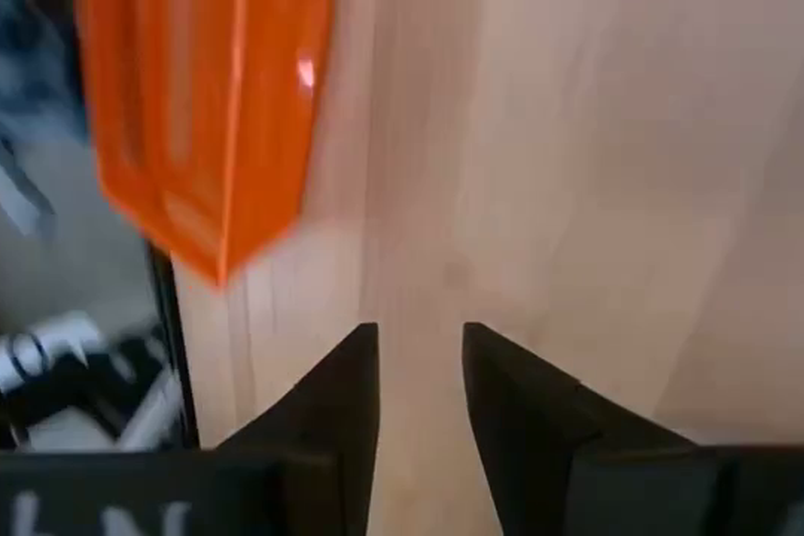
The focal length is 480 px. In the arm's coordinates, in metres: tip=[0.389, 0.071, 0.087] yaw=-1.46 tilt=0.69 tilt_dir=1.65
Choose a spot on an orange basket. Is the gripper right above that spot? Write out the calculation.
Orange basket: pixel (201, 67)
Where the gripper would land: (568, 258)
Offset right in the image ~ -0.203 m
Offset up in the image ~ 0.071 m
Image right, in the arm's axes = (cos(yaw), sin(yaw)) = (cos(-1.46), sin(-1.46)) = (0.111, -0.994)
Image up, in the arm's axes = (-sin(yaw), cos(yaw)) = (0.994, 0.111)
Move = offset right * image right + offset up * image up = -0.203 * (0.111, -0.994) + 0.071 * (0.994, 0.111) = (0.048, 0.210) m
Target = tip + move = (0.389, 0.071) + (0.048, 0.210) = (0.437, 0.281) m
Length of the move = sqrt(0.048**2 + 0.210**2) = 0.215 m
Lined up (within 0.02 m)? 0.215 >= 0.02, so no
